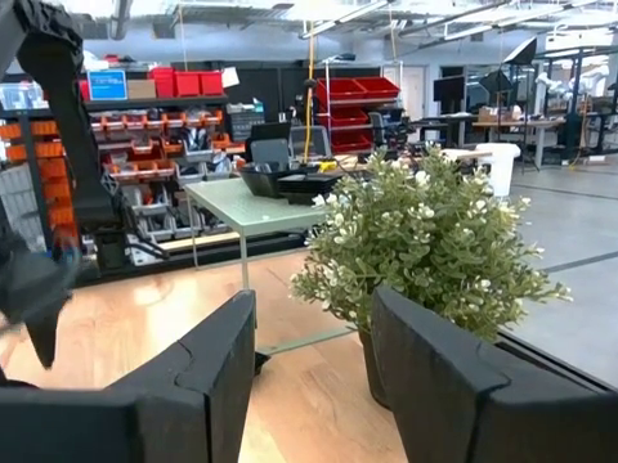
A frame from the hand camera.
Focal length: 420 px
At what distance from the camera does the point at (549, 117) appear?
about 5.06 metres
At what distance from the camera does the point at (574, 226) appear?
about 3.75 metres
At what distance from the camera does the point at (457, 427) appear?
about 0.07 metres
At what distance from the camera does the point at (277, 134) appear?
about 2.34 metres
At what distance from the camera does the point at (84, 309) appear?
about 0.59 metres
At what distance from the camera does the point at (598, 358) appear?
about 1.90 metres
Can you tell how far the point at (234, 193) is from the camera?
about 0.58 metres
